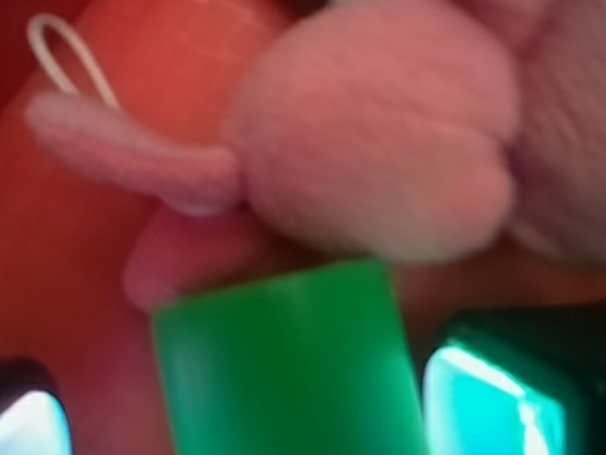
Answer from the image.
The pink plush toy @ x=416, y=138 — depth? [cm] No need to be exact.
5 centimetres

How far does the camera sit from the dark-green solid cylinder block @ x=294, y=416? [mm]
53 millimetres

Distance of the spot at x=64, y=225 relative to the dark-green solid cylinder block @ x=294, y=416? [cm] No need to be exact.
5 centimetres

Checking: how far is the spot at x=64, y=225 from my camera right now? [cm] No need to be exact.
7 centimetres

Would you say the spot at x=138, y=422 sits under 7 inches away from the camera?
Yes

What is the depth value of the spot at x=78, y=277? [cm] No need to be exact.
7 centimetres

